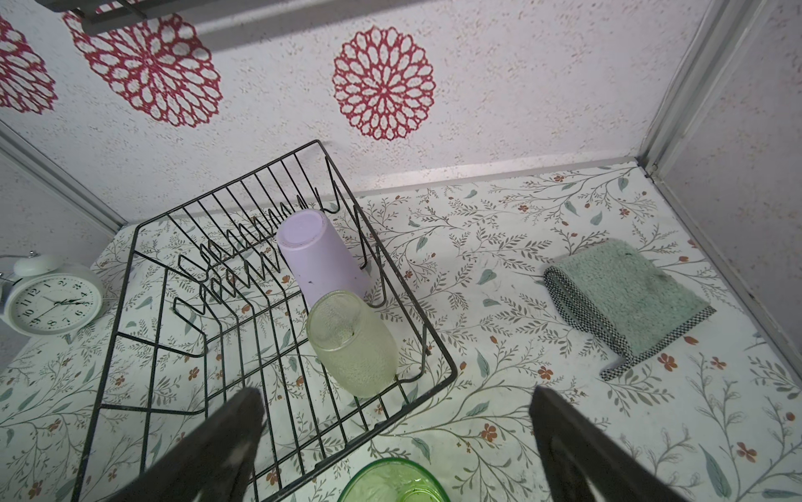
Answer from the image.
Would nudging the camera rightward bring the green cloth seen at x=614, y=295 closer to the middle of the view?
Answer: yes
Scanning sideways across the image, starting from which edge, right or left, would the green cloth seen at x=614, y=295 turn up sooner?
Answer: right
